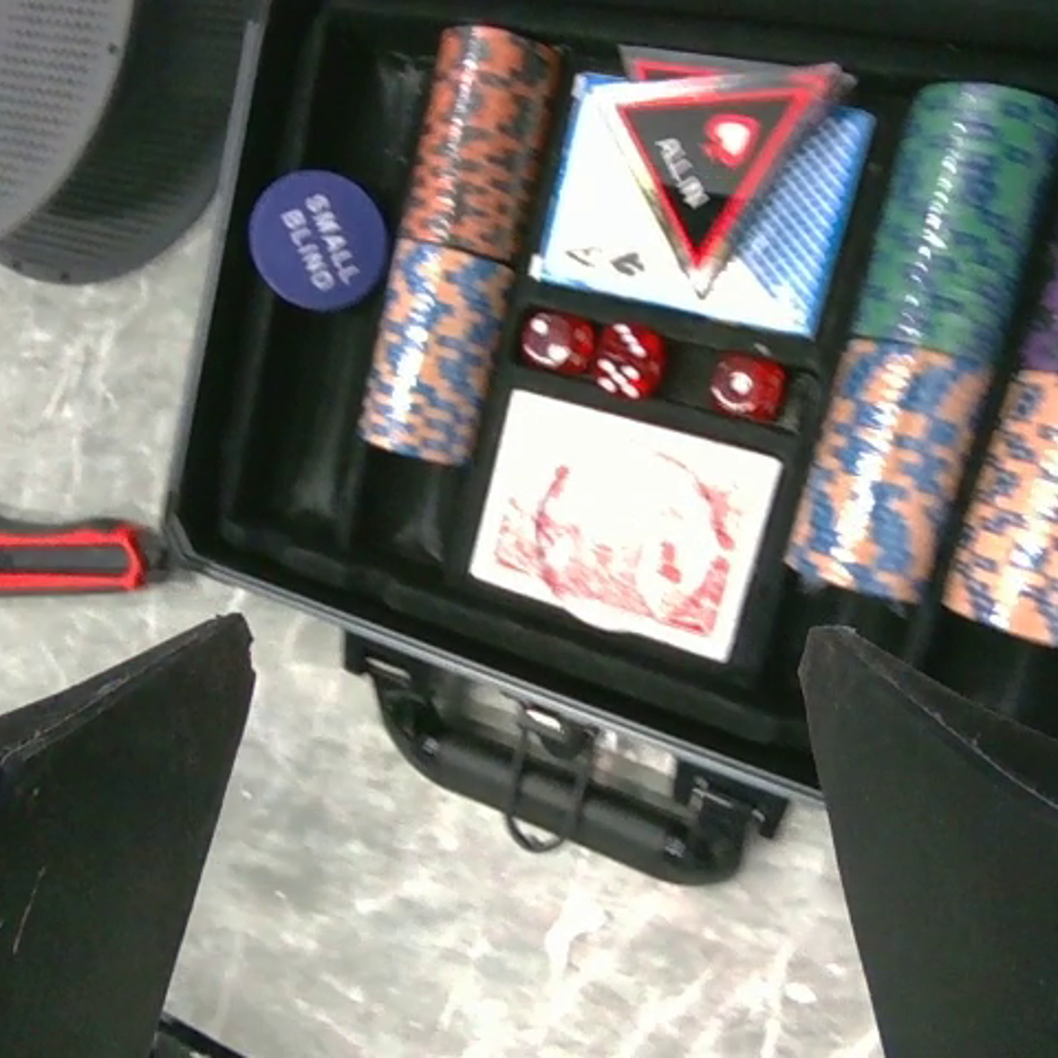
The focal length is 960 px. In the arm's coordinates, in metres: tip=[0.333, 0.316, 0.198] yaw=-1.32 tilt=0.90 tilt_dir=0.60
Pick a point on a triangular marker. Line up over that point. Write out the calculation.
Triangular marker: at (704, 150)
Going straight down, the gripper lands at: (747, 565)
Gap right in the image ≈ -0.009 m
Gap up in the image ≈ 0.120 m
Image right, in the arm's axes = (cos(yaw), sin(yaw)) = (cos(-1.32), sin(-1.32)) = (0.248, -0.969)
Image up, in the arm's axes = (-sin(yaw), cos(yaw)) = (0.969, 0.248)
Move = gap right × image right + gap up × image up = -0.009 × (0.248, -0.969) + 0.120 × (0.969, 0.248) = (0.114, 0.038) m
Target = tip + move = (0.333, 0.316) + (0.114, 0.038) = (0.447, 0.354) m
Distance to move = √(0.114² + 0.038²) = 0.120 m
Lined up already (within 0.02 m)? 0.120 ≥ 0.02, so no
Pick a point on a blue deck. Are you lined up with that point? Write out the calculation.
Blue deck: at (814, 212)
Going straight down, the gripper lands at: (747, 565)
Gap right in the image ≈ 0.020 m
Gap up in the image ≈ 0.104 m
Image right, in the arm's axes = (cos(yaw), sin(yaw)) = (cos(-1.32), sin(-1.32)) = (0.248, -0.969)
Image up, in the arm's axes = (-sin(yaw), cos(yaw)) = (0.969, 0.248)
Move = gap right × image right + gap up × image up = 0.020 × (0.248, -0.969) + 0.104 × (0.969, 0.248) = (0.106, 0.006) m
Target = tip + move = (0.333, 0.316) + (0.106, 0.006) = (0.439, 0.322) m
Distance to move = √(0.106² + 0.006²) = 0.106 m
Lined up (within 0.02 m)? 0.106 ≥ 0.02, so no
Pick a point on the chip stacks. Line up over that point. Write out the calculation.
Chip stacks: at (953, 441)
Going straight down, the gripper lands at: (747, 565)
Gap right in the image ≈ 0.058 m
Gap up in the image ≈ 0.037 m
Image right, in the arm's axes = (cos(yaw), sin(yaw)) = (cos(-1.32), sin(-1.32)) = (0.248, -0.969)
Image up, in the arm's axes = (-sin(yaw), cos(yaw)) = (0.969, 0.248)
Move = gap right × image right + gap up × image up = 0.058 × (0.248, -0.969) + 0.037 × (0.969, 0.248) = (0.050, -0.047) m
Target = tip + move = (0.333, 0.316) + (0.050, -0.047) = (0.383, 0.269) m
Distance to move = √(0.050² + (-0.047)²) = 0.069 m
Lined up already (within 0.02 m)? 0.069 ≥ 0.02, so no
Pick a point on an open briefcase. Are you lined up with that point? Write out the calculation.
Open briefcase: at (272, 563)
Going straight down, the gripper lands at: (747, 565)
Gap right in the image ≈ -0.166 m
Gap up in the image ≈ -0.003 m
Image right, in the arm's axes = (cos(yaw), sin(yaw)) = (cos(-1.32), sin(-1.32)) = (0.248, -0.969)
Image up, in the arm's axes = (-sin(yaw), cos(yaw)) = (0.969, 0.248)
Move = gap right × image right + gap up × image up = -0.166 × (0.248, -0.969) + (-0.003) × (0.969, 0.248) = (-0.044, 0.160) m
Target = tip + move = (0.333, 0.316) + (-0.044, 0.160) = (0.289, 0.476) m
Distance to move = √((-0.044)² + 0.160²) = 0.166 m
Lined up (within 0.02 m)? 0.166 ≥ 0.02, so no
